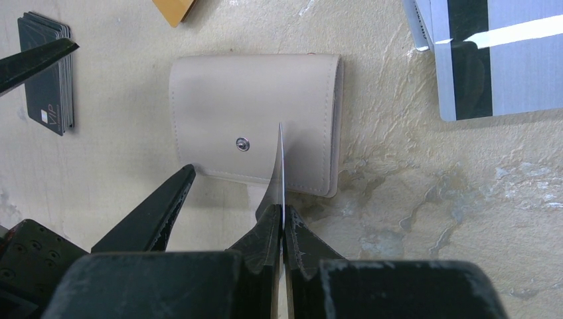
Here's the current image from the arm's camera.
Before I do anything, I need to know how wide the beige card holder @ (239, 93) is. 2.9 inches
How far from the black card @ (36, 34) is the beige card holder @ (239, 93)? 8.2 inches
I want to know how far the black card @ (36, 34) is from the camera. 9.3 inches
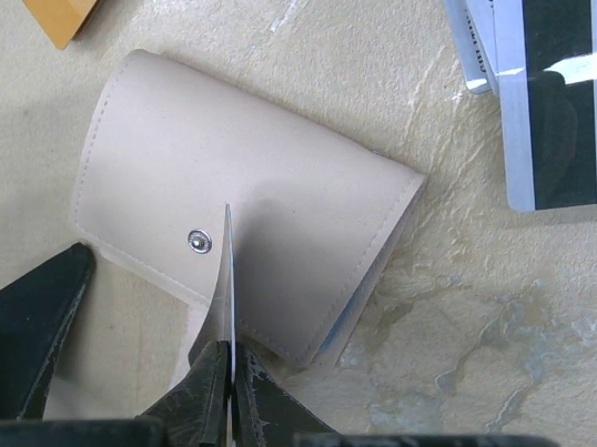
I want to know how far the beige card holder @ (195, 149) is from the camera. 6.2 inches
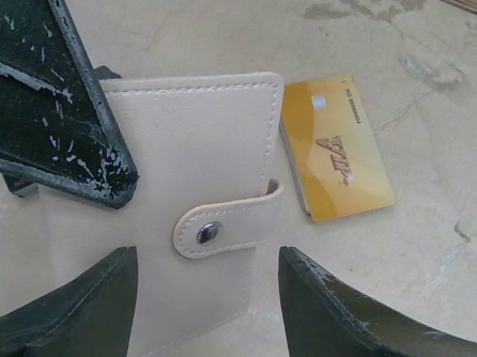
I want to know how far the beige card holder is from the camera. 5.5 inches
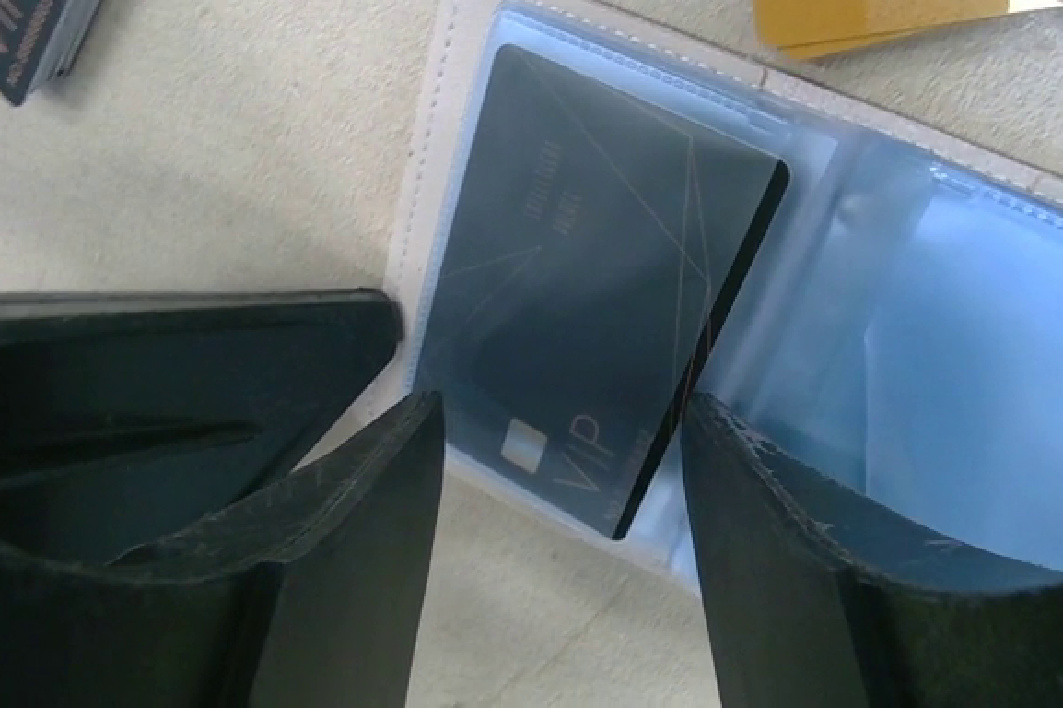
I want to know how far the card holder @ (1039, 362) is from the camera. 5.1 inches
